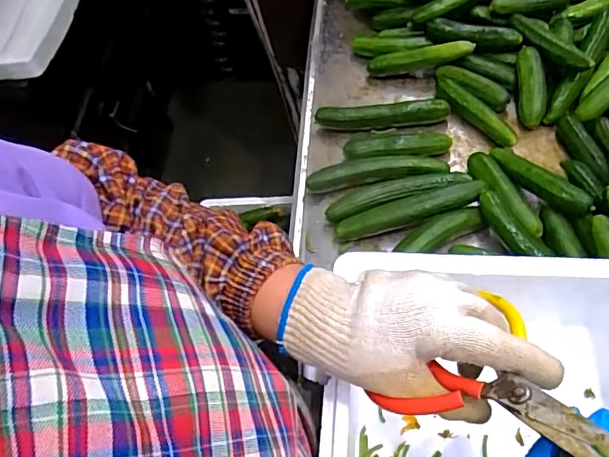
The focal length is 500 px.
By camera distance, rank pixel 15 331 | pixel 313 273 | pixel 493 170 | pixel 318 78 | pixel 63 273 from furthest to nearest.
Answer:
1. pixel 318 78
2. pixel 493 170
3. pixel 313 273
4. pixel 63 273
5. pixel 15 331

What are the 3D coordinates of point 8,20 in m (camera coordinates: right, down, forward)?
(-0.678, -0.484, 1.295)

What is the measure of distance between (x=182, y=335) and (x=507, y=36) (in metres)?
0.60

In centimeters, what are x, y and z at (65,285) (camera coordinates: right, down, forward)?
(-9.6, 2.4, 22.1)

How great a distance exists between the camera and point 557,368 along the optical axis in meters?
0.27

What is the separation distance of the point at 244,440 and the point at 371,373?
0.09 m

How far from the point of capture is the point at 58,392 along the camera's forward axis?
0.639ft

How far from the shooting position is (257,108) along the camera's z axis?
1.99 meters

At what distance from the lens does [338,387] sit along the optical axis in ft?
1.23

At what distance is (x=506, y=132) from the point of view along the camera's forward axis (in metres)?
0.59

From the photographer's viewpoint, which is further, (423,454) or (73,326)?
(423,454)

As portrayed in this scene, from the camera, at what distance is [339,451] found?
1.187 feet

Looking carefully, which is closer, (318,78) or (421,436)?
(421,436)

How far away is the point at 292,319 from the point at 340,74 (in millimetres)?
507

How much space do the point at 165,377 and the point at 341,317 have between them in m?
0.12

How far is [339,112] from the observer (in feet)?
2.14

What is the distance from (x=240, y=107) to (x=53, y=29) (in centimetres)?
80.2

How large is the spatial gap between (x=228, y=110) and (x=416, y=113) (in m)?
1.51

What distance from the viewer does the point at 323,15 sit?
81.0 centimetres

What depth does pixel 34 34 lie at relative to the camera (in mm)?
1298

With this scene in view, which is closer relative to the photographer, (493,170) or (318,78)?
(493,170)

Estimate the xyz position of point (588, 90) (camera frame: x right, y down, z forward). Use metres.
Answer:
(0.358, -0.173, 0.593)

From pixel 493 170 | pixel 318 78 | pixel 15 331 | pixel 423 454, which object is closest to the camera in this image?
pixel 15 331
